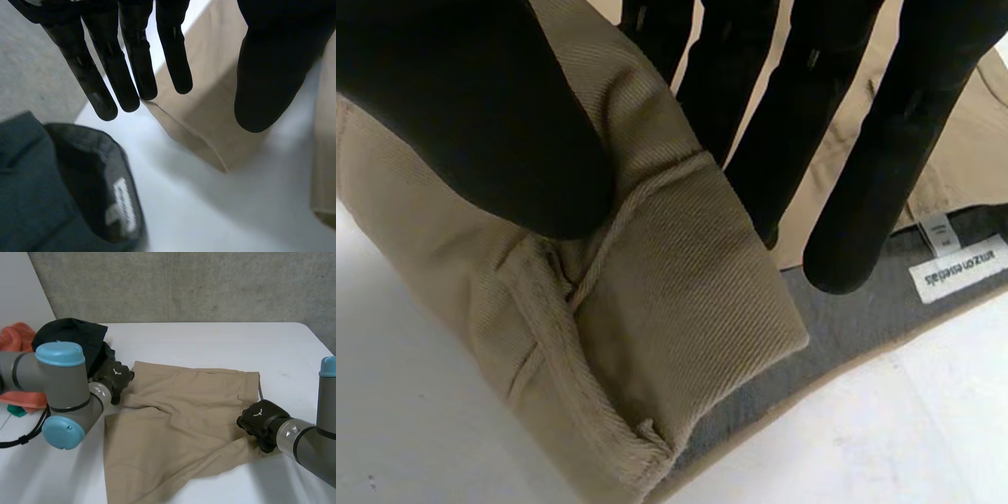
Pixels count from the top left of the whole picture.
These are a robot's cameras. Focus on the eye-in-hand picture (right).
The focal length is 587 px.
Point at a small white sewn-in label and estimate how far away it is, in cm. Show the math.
Location: (961, 268)
Endpoints: (958, 250), (972, 285)
Apparent span = sqrt((972 - 958)^2 + (285 - 250)^2) = 38 px
Real span: about 1.7 cm
Distance = focal length * real span / apparent span = 587 * 1.7 / 38 = 26.3 cm
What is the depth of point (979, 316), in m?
0.27
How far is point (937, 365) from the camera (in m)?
0.24
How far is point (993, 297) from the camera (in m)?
0.28
